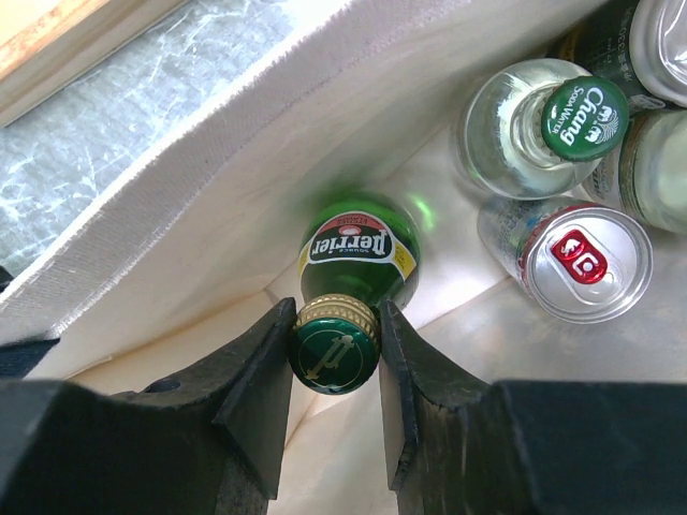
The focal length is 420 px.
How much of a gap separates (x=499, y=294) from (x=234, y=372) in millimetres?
259

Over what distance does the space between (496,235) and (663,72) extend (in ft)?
0.386

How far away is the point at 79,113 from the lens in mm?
337

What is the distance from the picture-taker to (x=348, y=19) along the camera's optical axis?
0.081 metres

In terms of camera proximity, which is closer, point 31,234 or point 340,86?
point 340,86

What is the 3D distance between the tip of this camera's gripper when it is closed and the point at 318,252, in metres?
0.034

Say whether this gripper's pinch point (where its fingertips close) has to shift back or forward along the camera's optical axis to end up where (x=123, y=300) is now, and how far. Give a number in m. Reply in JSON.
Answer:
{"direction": "back", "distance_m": 0.024}

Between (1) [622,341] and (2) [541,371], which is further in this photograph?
(2) [541,371]

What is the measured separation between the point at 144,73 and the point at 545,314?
1.103 feet

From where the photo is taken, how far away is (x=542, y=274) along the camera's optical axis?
184mm

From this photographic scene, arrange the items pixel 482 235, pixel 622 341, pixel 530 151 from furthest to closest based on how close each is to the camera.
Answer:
1. pixel 482 235
2. pixel 622 341
3. pixel 530 151

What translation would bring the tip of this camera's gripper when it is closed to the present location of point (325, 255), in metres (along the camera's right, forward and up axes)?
(-0.005, 0.023, 0.018)

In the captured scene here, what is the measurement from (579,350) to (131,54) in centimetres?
36.6

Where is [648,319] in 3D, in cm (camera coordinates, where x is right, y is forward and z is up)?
(14.4, 20.2, -3.1)

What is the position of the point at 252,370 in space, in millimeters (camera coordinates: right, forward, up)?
(-21, 87, -24)

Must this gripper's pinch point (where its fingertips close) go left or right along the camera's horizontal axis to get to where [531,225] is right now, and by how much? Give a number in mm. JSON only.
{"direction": "right", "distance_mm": 87}

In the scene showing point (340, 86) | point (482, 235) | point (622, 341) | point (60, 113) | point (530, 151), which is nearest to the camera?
point (340, 86)

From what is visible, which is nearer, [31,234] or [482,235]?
[482,235]

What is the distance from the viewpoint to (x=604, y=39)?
168 millimetres

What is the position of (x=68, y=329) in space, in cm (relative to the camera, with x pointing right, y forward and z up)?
(-7.5, 11.1, -2.0)

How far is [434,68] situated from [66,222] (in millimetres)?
356

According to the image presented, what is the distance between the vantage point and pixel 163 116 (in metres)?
0.328

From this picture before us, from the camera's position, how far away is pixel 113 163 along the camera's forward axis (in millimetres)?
343

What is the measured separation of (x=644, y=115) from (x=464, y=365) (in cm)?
17.1

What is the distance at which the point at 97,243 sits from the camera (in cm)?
9.2

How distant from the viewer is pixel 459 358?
279 mm

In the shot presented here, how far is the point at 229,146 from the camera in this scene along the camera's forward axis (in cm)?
9.5
